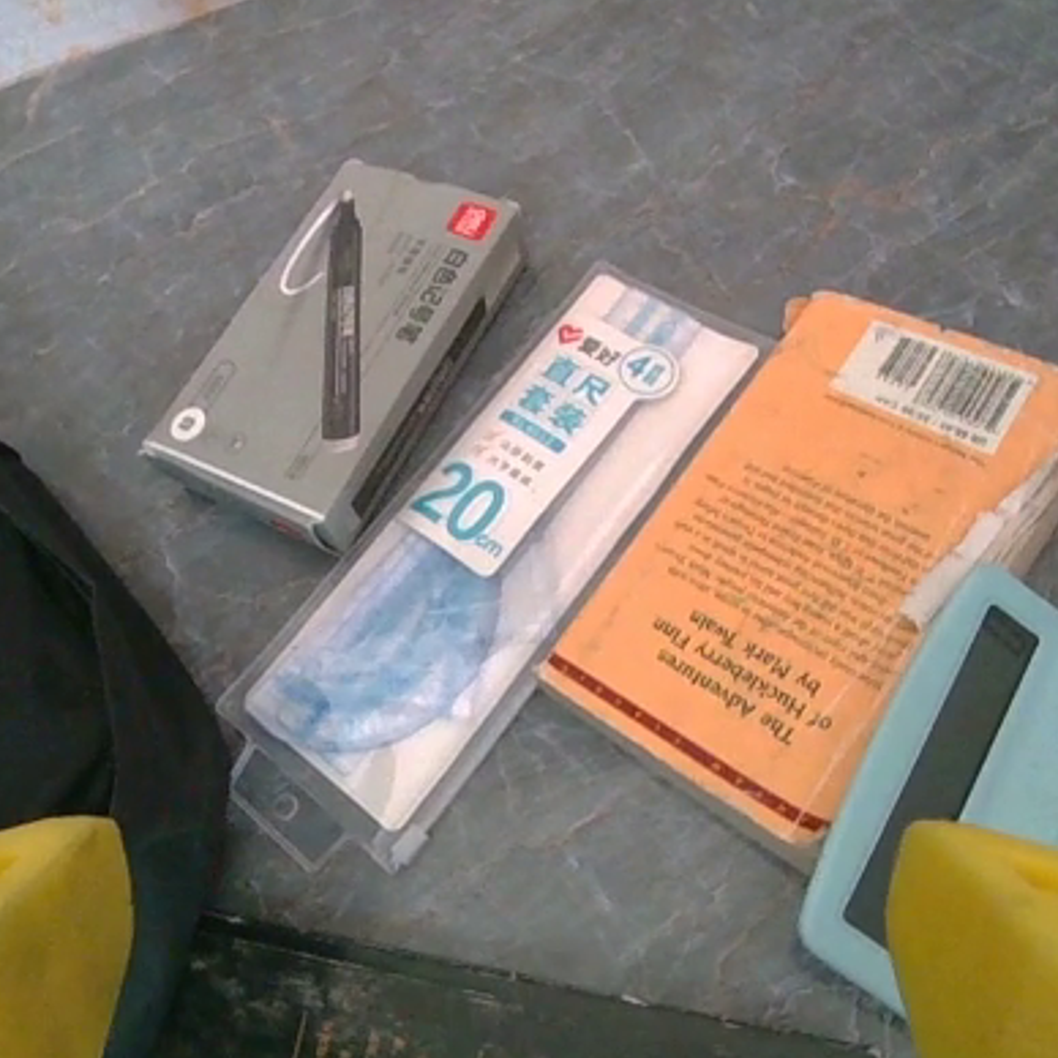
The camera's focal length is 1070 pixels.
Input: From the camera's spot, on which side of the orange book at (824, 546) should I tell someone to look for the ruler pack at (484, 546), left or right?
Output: left
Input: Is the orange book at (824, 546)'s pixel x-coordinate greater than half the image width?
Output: yes
